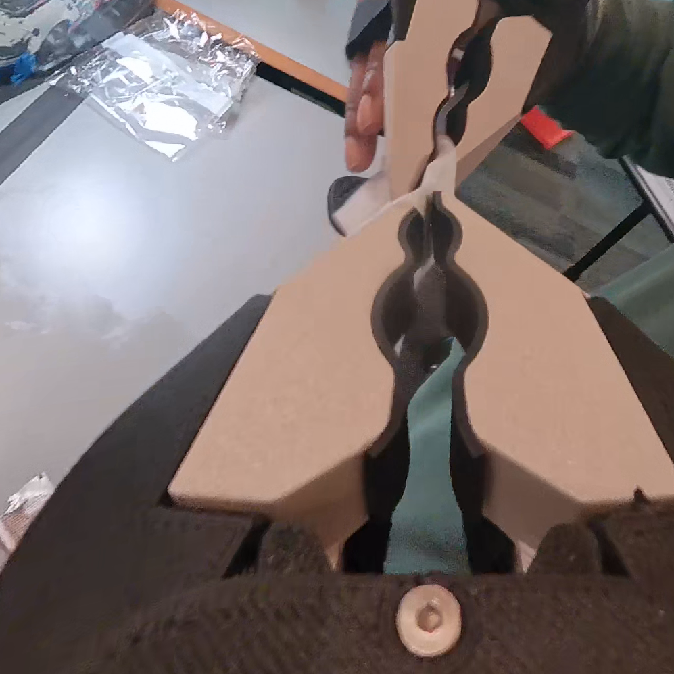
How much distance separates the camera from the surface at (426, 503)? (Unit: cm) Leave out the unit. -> 43.6
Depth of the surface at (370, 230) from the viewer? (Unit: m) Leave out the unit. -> 0.113
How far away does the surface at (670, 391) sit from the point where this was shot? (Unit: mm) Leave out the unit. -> 74
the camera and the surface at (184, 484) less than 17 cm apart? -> Yes.
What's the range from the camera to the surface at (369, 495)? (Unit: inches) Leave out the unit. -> 3.0
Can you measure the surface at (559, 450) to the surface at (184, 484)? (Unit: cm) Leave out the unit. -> 4.6
